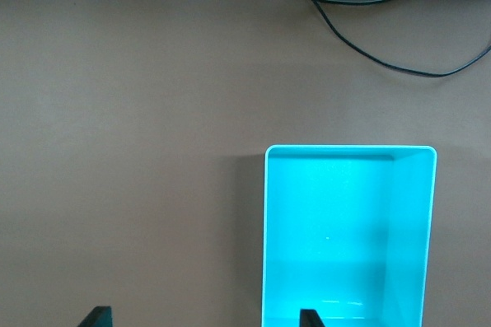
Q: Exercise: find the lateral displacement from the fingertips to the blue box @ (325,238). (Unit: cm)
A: right by 18.4
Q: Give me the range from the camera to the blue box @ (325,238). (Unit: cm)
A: 56.1
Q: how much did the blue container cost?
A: Can't tell its price from a photo.
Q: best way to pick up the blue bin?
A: Pinch one side wall at the rim.
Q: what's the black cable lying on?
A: It's lying on the plain grey-brown surface.
